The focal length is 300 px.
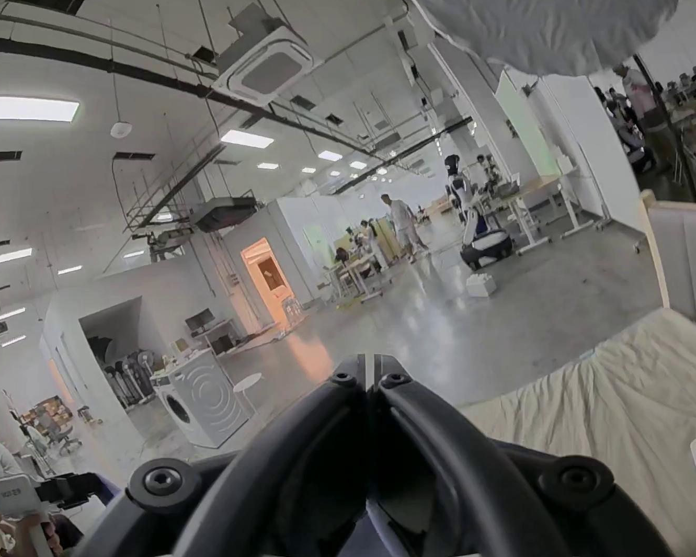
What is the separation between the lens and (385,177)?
7.12 meters

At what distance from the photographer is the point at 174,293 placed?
7.03m

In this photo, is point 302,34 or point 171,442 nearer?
point 171,442

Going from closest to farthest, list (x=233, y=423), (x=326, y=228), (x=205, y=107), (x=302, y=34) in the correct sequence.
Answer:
(x=233, y=423)
(x=302, y=34)
(x=205, y=107)
(x=326, y=228)

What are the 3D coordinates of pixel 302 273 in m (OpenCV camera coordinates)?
(-1.125, -0.115, 7.302)

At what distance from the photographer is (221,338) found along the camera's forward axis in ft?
23.36

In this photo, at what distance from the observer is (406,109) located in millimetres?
6657

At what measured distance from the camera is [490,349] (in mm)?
1976

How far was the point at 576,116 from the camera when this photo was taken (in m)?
1.91

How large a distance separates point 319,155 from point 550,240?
235.22 inches

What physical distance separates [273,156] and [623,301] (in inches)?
315.45

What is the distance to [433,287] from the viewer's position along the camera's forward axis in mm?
4176

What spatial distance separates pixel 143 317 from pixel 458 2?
8.34 m

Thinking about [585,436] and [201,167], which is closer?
[585,436]

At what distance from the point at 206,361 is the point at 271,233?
5.14 metres

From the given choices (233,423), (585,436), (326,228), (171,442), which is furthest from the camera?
(326,228)

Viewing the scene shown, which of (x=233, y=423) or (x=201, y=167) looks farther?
(x=201, y=167)

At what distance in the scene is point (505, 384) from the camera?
5.011 ft

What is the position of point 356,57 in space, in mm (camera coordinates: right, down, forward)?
(127, -5091, 5594)

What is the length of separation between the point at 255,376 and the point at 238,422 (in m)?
0.62

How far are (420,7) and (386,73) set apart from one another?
728.3 cm

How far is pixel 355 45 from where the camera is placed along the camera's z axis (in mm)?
5162

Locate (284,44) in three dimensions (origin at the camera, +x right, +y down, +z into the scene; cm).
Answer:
(-70.4, -233.6, 233.8)
